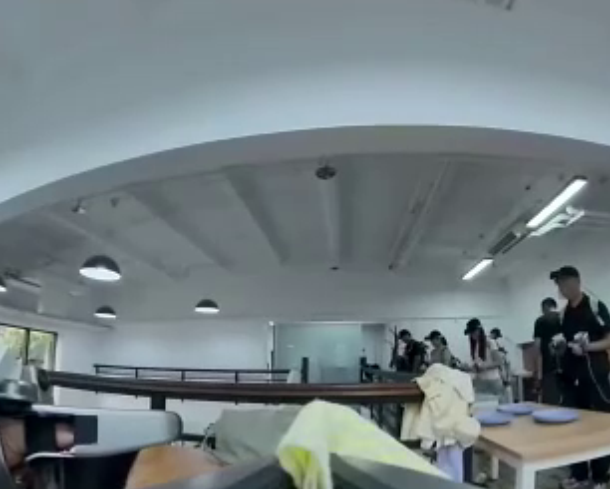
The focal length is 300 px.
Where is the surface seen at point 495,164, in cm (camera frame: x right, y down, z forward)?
(227.7, -104.6, 334.7)

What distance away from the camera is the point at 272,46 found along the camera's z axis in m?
1.783

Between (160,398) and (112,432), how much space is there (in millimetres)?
1203

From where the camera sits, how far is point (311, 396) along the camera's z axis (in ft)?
3.231

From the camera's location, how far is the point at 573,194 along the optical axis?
2.710m

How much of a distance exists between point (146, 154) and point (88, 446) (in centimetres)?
168.1

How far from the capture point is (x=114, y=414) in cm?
13.6

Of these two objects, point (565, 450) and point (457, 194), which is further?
point (457, 194)

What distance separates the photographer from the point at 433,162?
11.518 ft

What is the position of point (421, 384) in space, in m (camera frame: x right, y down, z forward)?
(0.423, 0.488, 0.956)

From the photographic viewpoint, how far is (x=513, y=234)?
3768 millimetres

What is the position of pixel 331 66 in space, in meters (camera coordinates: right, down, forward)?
(0.143, -0.992, 1.621)

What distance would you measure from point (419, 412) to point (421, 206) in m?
3.712

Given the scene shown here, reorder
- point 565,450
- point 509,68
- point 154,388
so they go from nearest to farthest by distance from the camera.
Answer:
point 565,450
point 154,388
point 509,68

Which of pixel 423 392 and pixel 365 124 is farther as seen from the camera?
pixel 365 124

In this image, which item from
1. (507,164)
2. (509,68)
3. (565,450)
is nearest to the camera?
(565,450)

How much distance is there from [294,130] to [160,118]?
2.693 feet

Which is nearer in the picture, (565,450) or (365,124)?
(565,450)

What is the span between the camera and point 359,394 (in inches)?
38.54

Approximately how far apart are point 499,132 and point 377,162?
2321 millimetres

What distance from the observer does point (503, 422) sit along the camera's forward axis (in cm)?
110.6

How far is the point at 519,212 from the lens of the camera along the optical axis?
13.326 ft

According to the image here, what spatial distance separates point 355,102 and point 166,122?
1021mm
